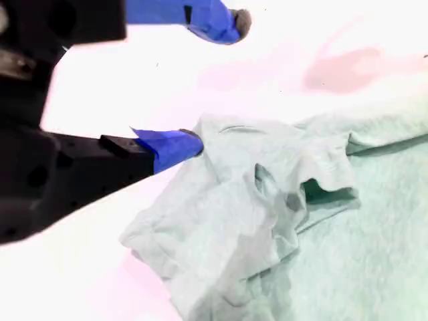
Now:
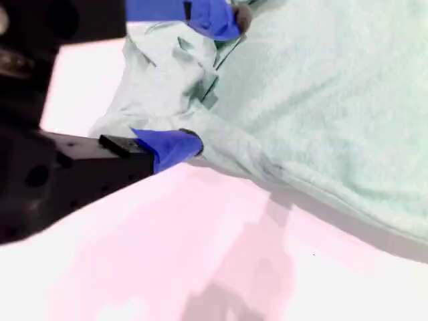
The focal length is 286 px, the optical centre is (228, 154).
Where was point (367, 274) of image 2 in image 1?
out of view
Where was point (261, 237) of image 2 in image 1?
out of view
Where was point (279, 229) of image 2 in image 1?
out of view
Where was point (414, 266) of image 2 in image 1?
out of view
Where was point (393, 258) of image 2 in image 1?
out of view
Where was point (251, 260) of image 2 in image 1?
out of view
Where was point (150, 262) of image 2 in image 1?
out of view
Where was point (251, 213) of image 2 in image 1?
out of view
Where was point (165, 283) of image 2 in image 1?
out of view
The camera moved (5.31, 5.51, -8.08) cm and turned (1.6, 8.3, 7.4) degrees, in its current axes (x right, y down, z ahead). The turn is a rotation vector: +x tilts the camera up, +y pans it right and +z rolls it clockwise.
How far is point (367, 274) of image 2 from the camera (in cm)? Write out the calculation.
Same point in image 1: out of view, so can't triangulate
Depth ~ 12.4 cm
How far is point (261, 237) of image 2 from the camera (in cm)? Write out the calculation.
Same point in image 1: out of view, so can't triangulate
Depth ~ 15.6 cm
